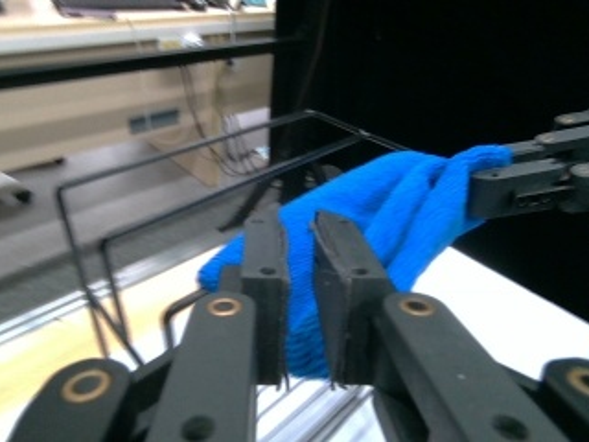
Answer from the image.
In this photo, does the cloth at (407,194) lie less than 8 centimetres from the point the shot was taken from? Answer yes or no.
No

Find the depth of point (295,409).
38.9 centimetres

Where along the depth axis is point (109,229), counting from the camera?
148.1 centimetres

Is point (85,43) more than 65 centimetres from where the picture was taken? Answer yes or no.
Yes

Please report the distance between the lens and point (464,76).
124.6 centimetres

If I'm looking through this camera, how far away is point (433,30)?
126.6 centimetres

